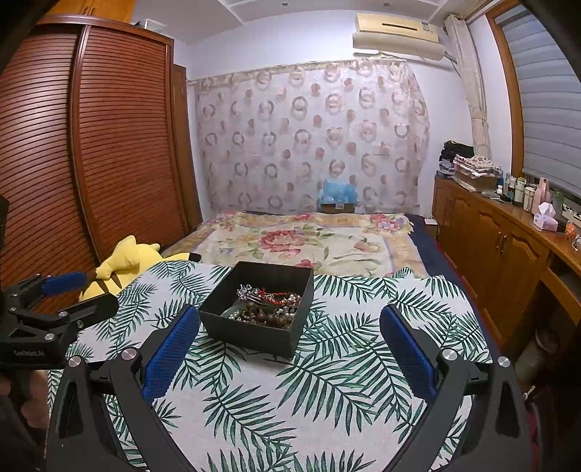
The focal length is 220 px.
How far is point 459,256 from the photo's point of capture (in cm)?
138.8

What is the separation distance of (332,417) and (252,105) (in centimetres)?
230.7

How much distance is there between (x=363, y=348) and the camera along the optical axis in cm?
25.5

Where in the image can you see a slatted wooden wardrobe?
[90,145]

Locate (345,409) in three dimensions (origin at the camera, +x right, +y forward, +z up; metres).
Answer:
(0.060, 0.184, -0.173)

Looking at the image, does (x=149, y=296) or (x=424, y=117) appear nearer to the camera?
(x=149, y=296)

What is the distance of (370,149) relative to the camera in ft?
6.040

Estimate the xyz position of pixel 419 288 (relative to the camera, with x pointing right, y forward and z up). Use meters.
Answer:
(0.227, 0.340, -0.075)

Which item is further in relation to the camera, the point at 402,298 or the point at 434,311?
the point at 402,298

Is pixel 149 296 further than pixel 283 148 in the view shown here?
No

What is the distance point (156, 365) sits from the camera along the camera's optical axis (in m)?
0.065

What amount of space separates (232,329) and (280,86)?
2.177 meters

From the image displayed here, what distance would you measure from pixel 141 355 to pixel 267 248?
109.8 centimetres

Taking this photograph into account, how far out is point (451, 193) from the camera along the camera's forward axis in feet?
4.861

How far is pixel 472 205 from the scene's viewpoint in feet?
3.856

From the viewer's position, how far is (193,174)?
7.330 feet

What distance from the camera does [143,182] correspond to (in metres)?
1.005

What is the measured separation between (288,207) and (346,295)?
1952 millimetres
